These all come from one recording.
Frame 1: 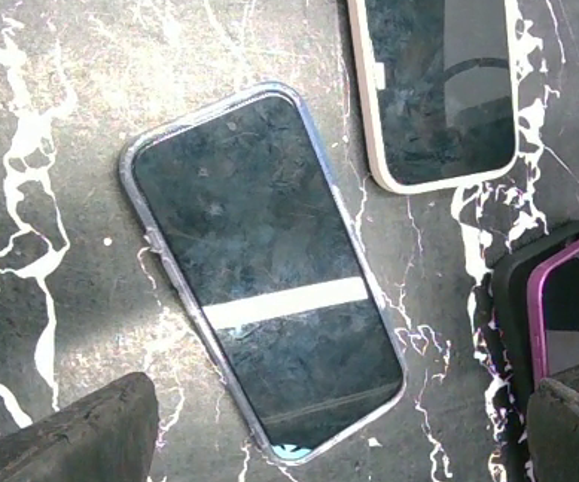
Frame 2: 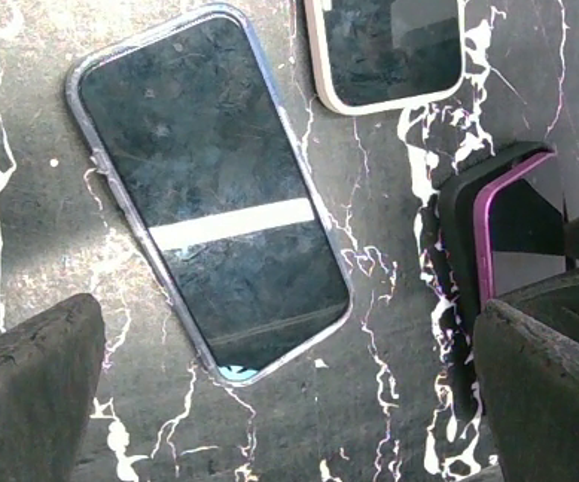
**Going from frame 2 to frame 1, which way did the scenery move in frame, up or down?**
down

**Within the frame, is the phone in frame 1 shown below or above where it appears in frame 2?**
below

